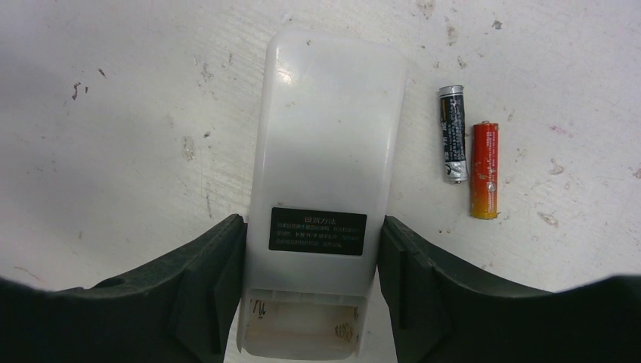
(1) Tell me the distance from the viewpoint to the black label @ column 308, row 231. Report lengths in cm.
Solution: 12.6
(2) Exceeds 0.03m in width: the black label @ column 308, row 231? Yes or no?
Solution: No.
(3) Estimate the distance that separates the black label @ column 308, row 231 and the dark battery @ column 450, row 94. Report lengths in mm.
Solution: 85
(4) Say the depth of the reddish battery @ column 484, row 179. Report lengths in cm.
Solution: 14.3
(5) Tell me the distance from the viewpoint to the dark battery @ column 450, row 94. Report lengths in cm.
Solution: 14.1
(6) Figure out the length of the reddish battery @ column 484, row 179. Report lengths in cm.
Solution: 4.3
